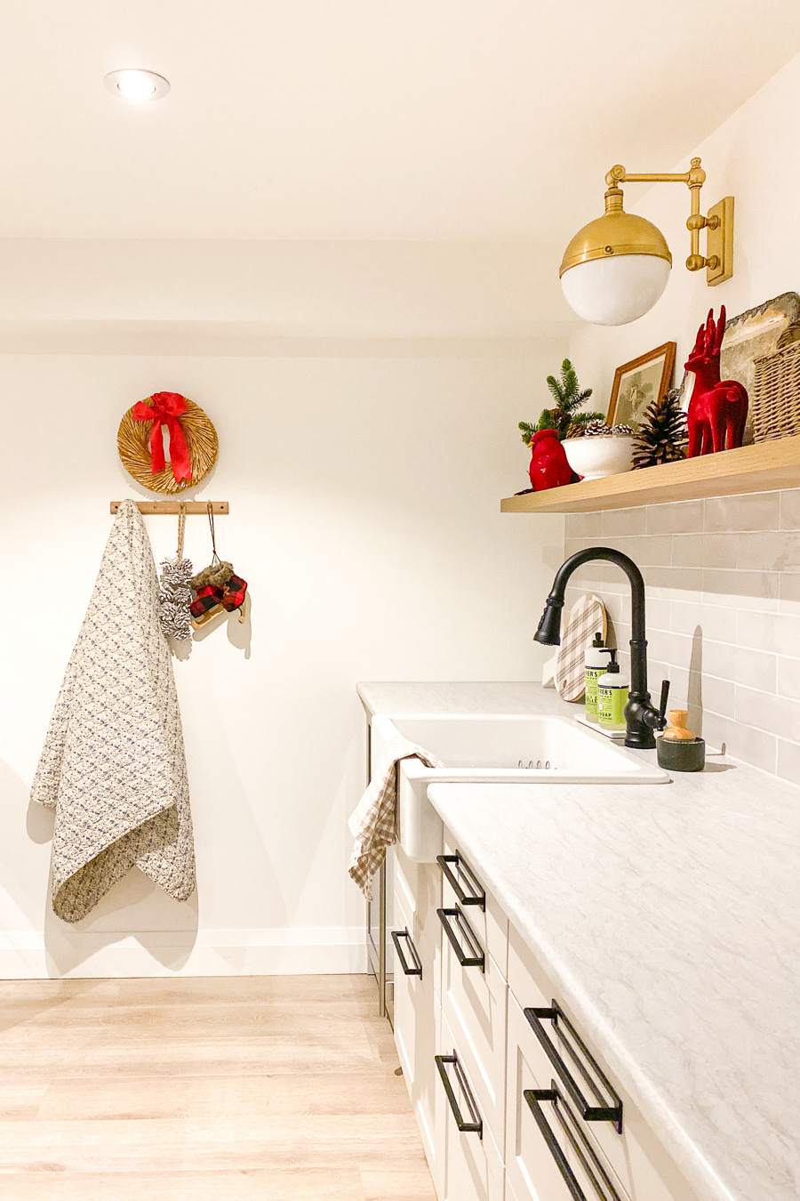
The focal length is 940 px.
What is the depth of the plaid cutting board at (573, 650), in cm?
270.7
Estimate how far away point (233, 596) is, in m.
2.980
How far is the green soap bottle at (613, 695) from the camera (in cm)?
215.0
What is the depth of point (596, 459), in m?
1.993
